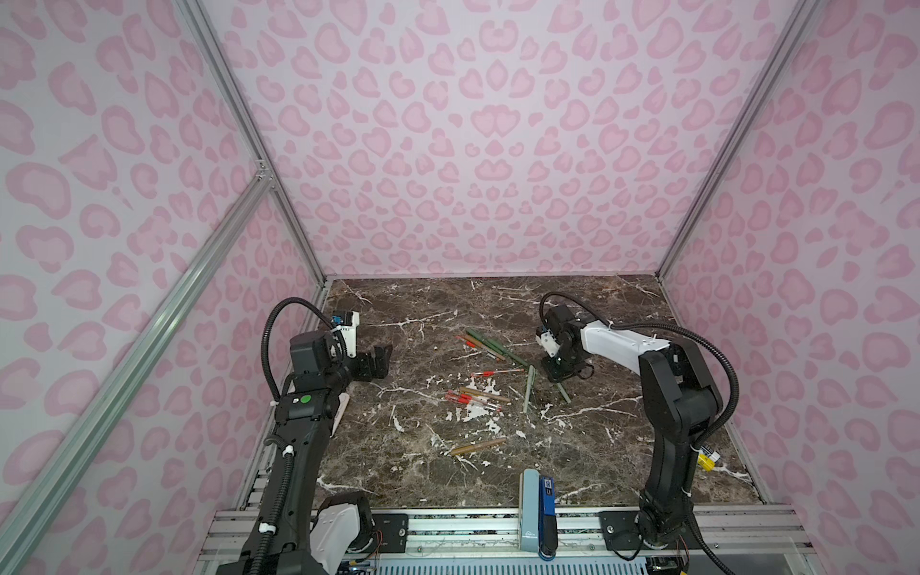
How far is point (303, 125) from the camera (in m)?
0.887
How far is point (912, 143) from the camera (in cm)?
56.8
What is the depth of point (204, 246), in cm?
75.1
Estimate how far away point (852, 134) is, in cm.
65.0
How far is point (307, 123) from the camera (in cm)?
88.3
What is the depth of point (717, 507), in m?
0.785
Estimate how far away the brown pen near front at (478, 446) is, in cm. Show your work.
True size: about 14.0 cm
Edges: (450, 453), (506, 439)
Apparent size = sqrt((506 - 450)^2 + (453 - 439)^2) = 58 px
Focal length: about 360 px
Depth = focal length * true size / apparent size = 360 * 14.0 / 58 = 86.9 cm
